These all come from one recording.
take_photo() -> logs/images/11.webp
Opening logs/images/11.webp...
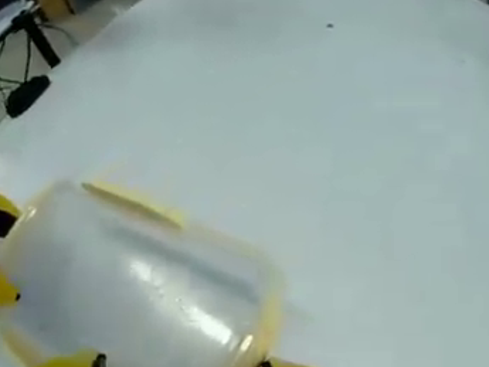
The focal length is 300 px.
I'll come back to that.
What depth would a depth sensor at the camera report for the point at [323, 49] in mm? 354 mm
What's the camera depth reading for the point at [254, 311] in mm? 170 mm
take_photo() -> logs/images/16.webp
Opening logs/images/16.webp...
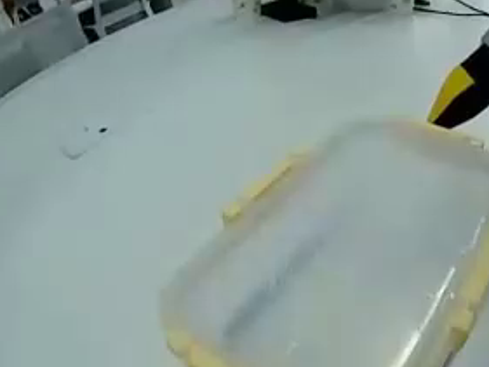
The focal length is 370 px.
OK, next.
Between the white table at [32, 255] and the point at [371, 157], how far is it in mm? 293 mm
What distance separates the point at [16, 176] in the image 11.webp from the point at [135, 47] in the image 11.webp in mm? 287 mm
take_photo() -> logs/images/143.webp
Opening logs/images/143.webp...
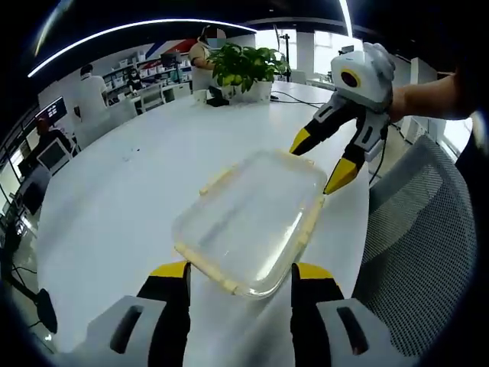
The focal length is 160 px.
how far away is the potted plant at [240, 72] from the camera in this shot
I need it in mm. 591 mm
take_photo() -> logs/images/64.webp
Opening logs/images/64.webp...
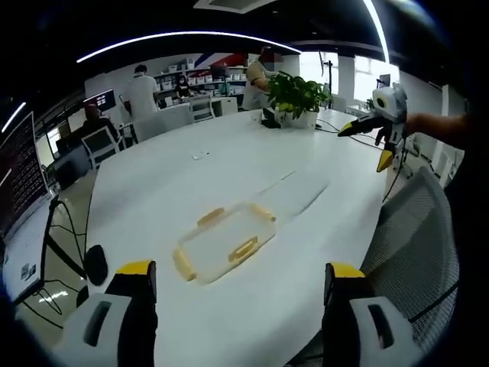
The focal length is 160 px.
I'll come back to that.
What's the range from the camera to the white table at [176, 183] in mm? 452 mm
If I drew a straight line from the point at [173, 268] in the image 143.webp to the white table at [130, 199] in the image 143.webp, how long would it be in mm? 247 mm
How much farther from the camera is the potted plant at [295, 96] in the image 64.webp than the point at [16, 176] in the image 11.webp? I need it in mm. 421 mm
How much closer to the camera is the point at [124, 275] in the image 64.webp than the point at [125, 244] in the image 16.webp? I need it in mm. 205 mm
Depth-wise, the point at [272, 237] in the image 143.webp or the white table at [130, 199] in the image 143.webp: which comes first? The point at [272, 237] in the image 143.webp
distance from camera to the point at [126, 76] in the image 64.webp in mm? 2819 mm
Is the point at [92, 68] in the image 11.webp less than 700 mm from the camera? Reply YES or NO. YES
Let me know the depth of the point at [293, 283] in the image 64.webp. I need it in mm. 211 mm
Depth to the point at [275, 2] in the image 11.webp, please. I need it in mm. 483 mm
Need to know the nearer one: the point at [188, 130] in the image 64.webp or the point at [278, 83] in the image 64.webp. The point at [278, 83] in the image 64.webp
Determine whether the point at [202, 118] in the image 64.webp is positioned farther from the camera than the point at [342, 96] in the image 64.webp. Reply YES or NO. NO
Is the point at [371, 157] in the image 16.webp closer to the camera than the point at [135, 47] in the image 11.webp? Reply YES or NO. YES
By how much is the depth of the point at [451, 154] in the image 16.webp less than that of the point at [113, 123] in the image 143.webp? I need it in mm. 542 mm
